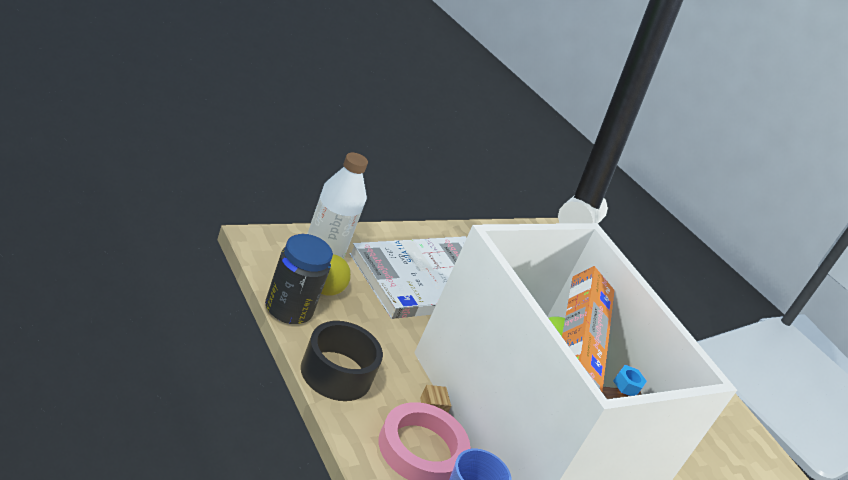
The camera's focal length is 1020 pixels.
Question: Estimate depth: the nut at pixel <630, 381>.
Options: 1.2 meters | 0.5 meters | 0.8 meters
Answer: 1.2 meters

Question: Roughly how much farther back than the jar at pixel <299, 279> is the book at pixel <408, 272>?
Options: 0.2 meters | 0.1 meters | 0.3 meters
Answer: 0.2 meters

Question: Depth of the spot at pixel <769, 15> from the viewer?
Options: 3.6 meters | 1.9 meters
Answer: 3.6 meters

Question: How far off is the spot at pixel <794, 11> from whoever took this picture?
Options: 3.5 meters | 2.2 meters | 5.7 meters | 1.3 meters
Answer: 3.5 meters

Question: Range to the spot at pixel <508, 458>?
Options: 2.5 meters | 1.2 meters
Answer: 1.2 meters

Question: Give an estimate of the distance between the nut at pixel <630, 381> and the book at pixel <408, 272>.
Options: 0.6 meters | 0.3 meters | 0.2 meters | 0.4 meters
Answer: 0.4 meters

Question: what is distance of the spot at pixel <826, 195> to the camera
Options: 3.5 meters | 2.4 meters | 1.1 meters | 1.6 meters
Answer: 3.5 meters

